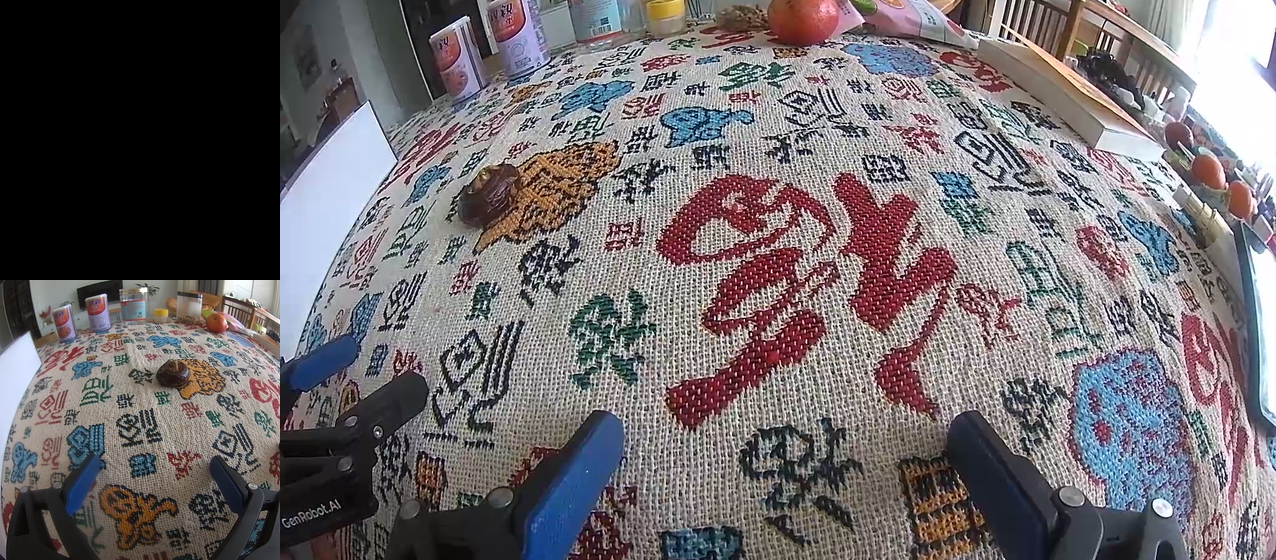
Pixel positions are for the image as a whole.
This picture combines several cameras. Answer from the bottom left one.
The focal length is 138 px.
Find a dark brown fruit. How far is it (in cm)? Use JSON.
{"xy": [173, 373], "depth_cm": 15.3}
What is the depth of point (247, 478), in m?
0.097
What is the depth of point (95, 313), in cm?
27.6
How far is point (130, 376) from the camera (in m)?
0.182
